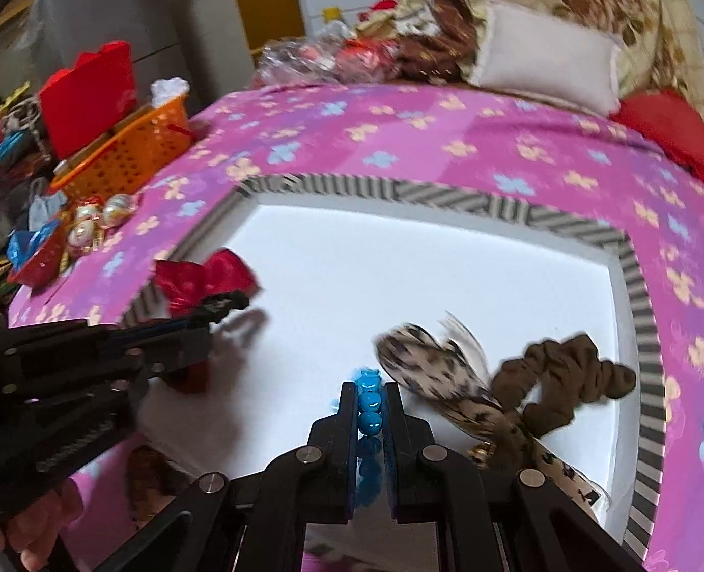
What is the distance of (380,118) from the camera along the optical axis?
43.8cm

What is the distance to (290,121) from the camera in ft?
1.631

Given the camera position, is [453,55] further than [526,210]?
Yes

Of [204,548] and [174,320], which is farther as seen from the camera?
[174,320]

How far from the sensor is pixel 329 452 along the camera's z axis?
74 mm

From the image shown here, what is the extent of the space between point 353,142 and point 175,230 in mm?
239

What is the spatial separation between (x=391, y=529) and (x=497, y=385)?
8.5 centimetres

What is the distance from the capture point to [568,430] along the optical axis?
12.2 cm

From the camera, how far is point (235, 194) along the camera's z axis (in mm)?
271

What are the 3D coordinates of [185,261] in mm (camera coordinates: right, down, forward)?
(-137, -23, 234)

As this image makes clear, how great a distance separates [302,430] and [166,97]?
0.628m

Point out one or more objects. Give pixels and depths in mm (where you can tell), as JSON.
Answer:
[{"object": "leopard-print bow", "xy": [440, 374], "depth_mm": 125}, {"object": "brown scrunchie", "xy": [563, 374], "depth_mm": 107}, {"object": "orange basket", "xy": [130, 150], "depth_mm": 424}, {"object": "blue bead bracelet", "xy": [370, 404]}, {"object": "red bow", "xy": [206, 277], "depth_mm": 213}]

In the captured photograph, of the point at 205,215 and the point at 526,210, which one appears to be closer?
the point at 526,210

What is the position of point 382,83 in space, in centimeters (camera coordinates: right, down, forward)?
(7.5, -55.3, 72.3)

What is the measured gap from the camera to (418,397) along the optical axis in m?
0.152

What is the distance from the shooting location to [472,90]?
2.152 feet

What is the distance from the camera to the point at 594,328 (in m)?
0.156

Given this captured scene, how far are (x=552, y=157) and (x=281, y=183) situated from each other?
0.318 meters
